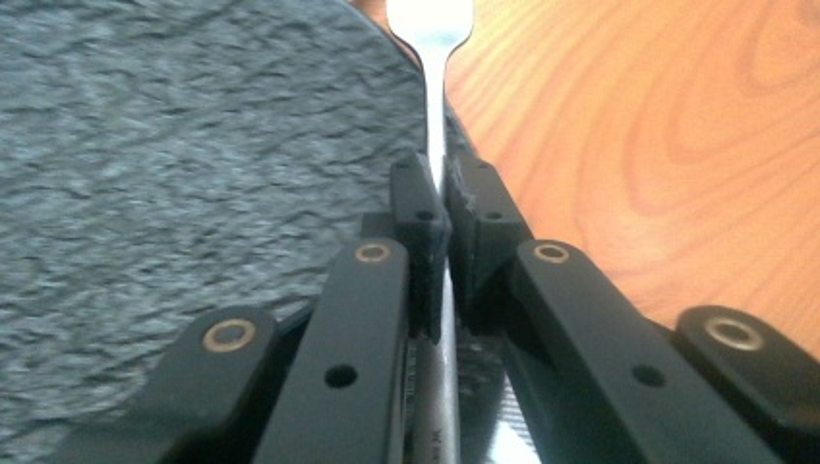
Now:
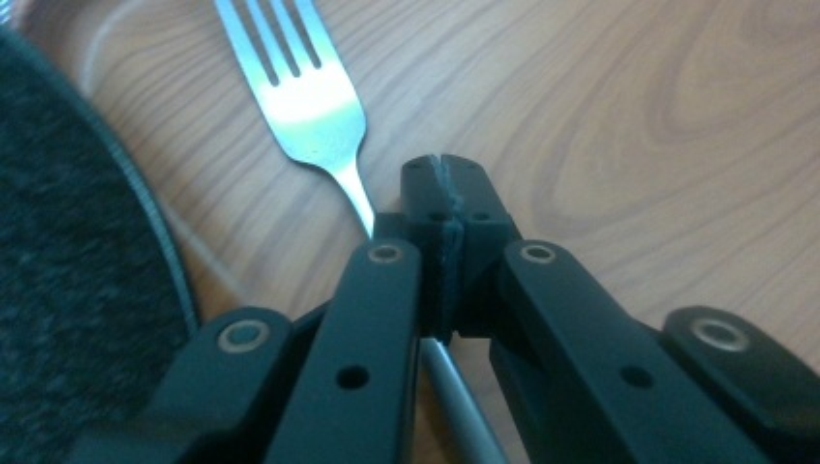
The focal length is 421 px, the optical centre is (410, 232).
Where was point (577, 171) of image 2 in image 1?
[692, 116]
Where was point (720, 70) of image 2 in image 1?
[785, 43]
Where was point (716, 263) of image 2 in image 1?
[790, 182]
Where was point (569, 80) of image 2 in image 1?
[683, 52]
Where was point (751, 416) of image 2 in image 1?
on the gripper
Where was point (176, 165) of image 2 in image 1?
hidden
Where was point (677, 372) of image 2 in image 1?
on the gripper
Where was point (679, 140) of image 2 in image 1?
[759, 94]
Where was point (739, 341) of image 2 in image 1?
on the gripper
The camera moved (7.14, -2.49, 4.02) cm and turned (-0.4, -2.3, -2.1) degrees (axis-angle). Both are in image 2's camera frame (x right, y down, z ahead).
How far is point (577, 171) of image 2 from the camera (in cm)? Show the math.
Same point in image 1: (692, 116)
Lens distortion: small
Corrected for the turn = (692, 116) rotated by (0.4, 2.3, 2.1) degrees = (722, 121)
Shift in x = 722 - 577 = 145 px
Pixels from centre = 722 - 410 = 312 px
Depth = (focal length * move right - pixels from centre * move ahead) / shift = (421 * 7.14 - 312 * 4.02) / 145 = (3005.94 - 1254.24) / 145 = 1751.7 / 145 = 12.1 cm
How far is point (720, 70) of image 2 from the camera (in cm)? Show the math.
Same point in image 1: (785, 43)
Lens distortion: small
Corrected for the turn = (785, 43) rotated by (0.4, 2.3, 2.1) degrees = (825, 47)
Shift in x = 825 - 720 = 105 px
Pixels from centre = 825 - 410 = 415 px
Depth = (focal length * move right - pixels from centre * move ahead) / shift = (421 * 7.14 - 415 * 4.02) / 105 = (3005.94 - 1668.3) / 105 = 1337.64 / 105 = 12.7 cm
